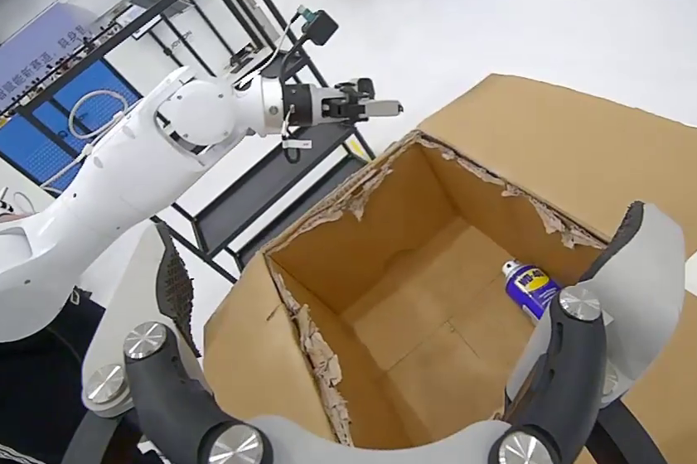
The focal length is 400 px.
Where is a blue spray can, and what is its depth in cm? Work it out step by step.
Location: (530, 286)
Opposite edges: (514, 300), (541, 270)
Size in the image = √((541 − 514)² + (300 − 270)²) = 40 px
Physical size ≈ 4.2 cm
Depth = focal length × physical size / size in the image = 400 × 4.2 / 40 = 42.0 cm
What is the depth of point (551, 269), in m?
0.393
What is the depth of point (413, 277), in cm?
52.6
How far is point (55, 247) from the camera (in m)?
0.439
